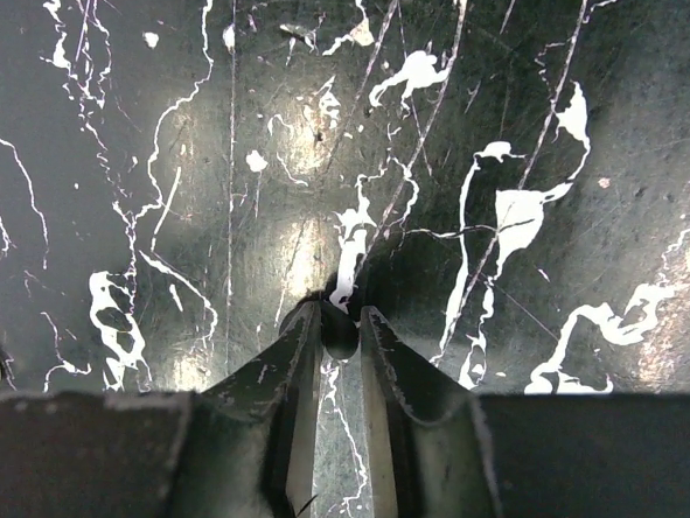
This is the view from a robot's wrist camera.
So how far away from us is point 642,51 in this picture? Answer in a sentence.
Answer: The z-distance from the camera to point 642,51 is 106 millimetres.
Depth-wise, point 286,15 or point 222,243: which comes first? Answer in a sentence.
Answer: Of the two, point 286,15 and point 222,243, the one nearest the camera is point 286,15.
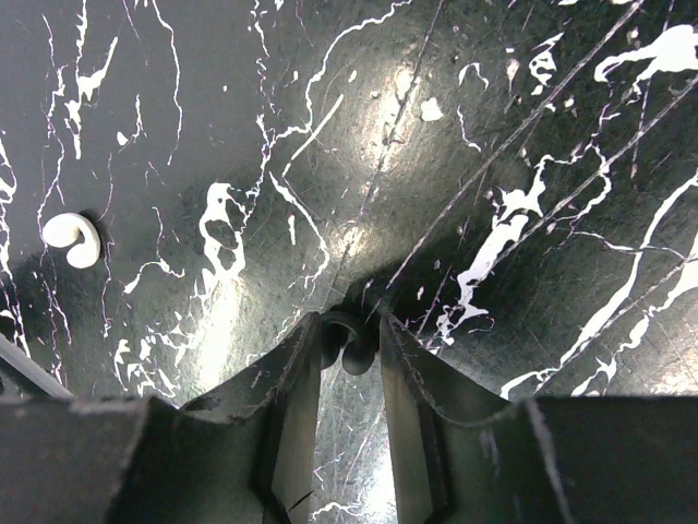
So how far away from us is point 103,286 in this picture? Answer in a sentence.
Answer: The z-distance from the camera to point 103,286 is 227 millimetres.
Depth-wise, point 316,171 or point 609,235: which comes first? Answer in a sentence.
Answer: Of the two, point 316,171 and point 609,235, the one nearest the camera is point 609,235.
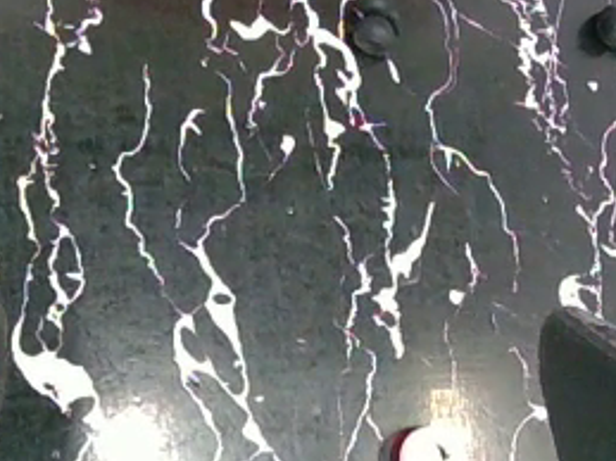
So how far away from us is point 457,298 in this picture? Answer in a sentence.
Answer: The z-distance from the camera to point 457,298 is 372 millimetres.
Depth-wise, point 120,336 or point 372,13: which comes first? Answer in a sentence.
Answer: Of the two, point 120,336 and point 372,13, the one nearest the camera is point 120,336.
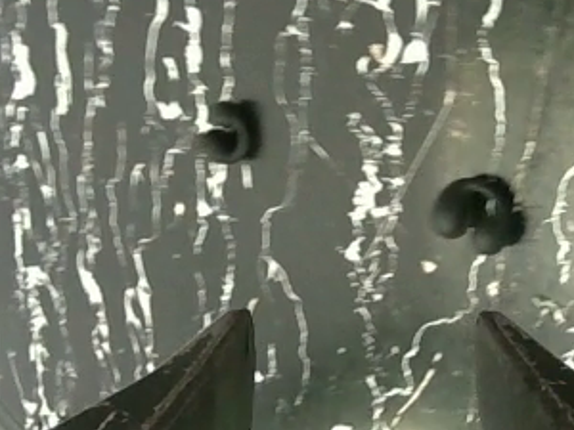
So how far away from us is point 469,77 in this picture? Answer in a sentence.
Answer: The z-distance from the camera to point 469,77 is 234 millimetres.
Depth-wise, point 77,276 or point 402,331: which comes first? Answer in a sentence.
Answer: Of the two, point 77,276 and point 402,331, the one nearest the camera is point 402,331.
